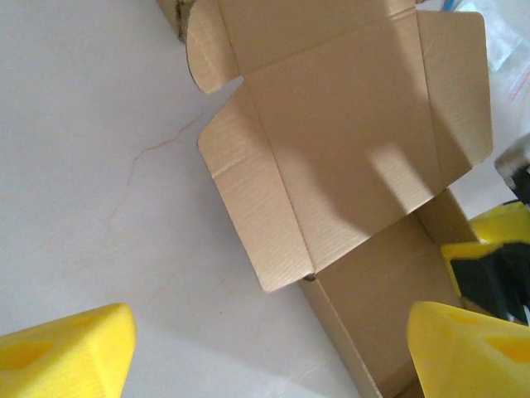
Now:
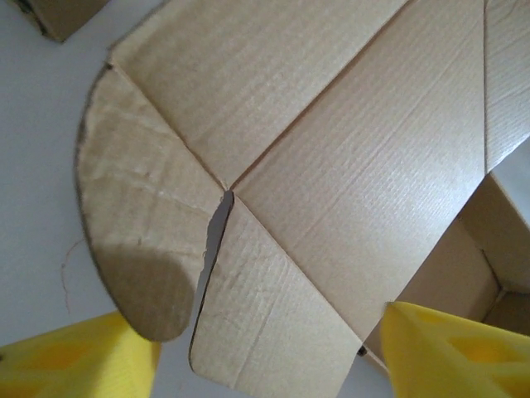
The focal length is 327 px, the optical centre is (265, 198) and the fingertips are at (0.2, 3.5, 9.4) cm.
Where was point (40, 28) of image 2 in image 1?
[179, 33]
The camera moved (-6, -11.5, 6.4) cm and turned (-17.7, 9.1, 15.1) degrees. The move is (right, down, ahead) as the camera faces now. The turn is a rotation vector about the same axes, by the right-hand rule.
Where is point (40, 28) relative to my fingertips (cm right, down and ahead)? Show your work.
Match in image 1: (179, 33)
Lens distortion: small
With the camera's turn undone = (179, 33) rotated by (17.7, -9.1, -15.1) degrees = (20, -94)
Parallax in y = -94 - 28 = -122 px
Pixels from centre = -94 - 198 = -292 px
Depth = (focal length × move down - pixels from centre × move ahead) / parallax = (327 × (-11.5) - (-292) × 6.4) / (-122) = (-3760.5 - (-1868.8)) / (-122) = -1891.7 / (-122) = 15.5 cm
Right of the camera ≈ -10.8 cm
Down from the camera ≈ -8.2 cm
Offset = (right, down, depth) - fingertips = (-10.8, -8.2, 15.5) - (0.2, 3.5, 9.4) = (-11.0, -11.7, 6.1) cm
Would closing now pinch that exact spot? no
